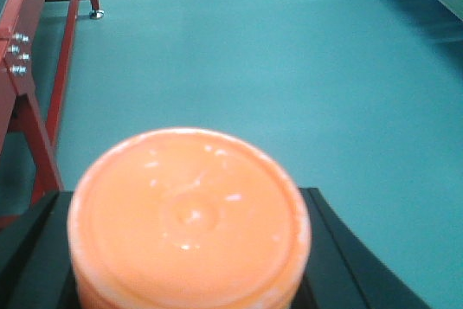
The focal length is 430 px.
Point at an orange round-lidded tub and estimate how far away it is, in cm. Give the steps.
Position in the image: (189, 223)
Edge pixels: (67, 225), (310, 225)
Size in the image = 310 - 67 = 243 px
Actual size ≈ 4.8 cm
Distance from the camera = focal length · actual size / size in the image = 430 · 4.8 / 243 = 8.5 cm
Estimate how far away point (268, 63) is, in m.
1.936
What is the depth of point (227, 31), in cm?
214.2
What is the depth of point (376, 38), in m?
2.084
